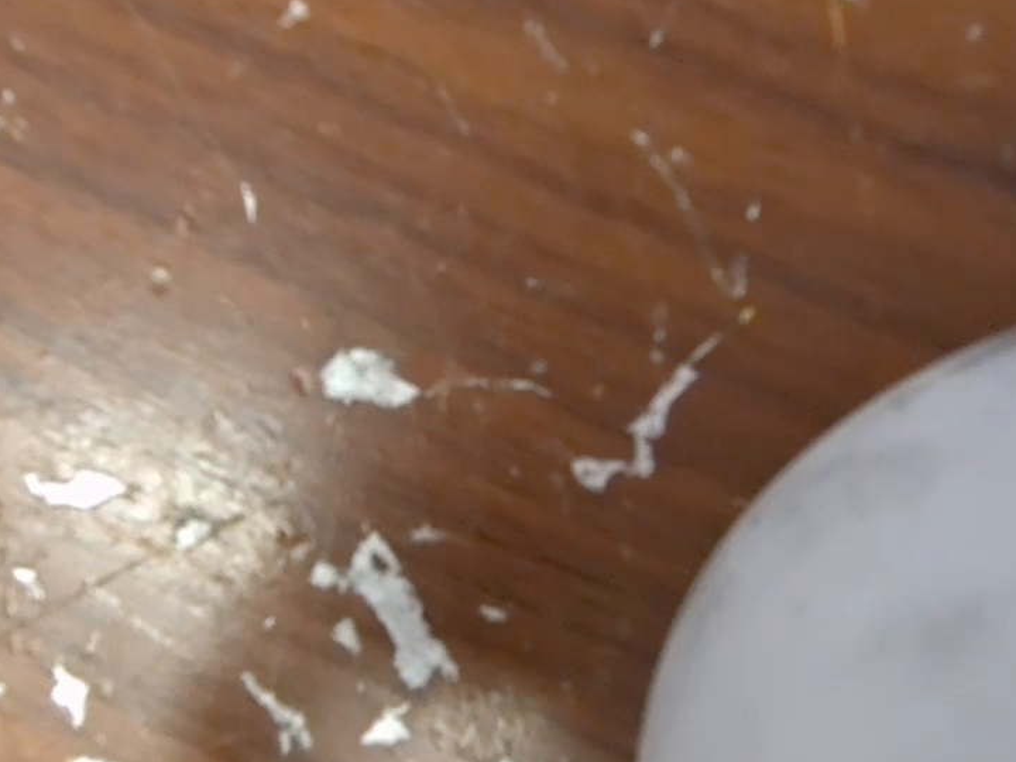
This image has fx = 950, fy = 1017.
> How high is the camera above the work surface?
Approximately 85 mm.
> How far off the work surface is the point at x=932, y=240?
Approximately 0 mm.
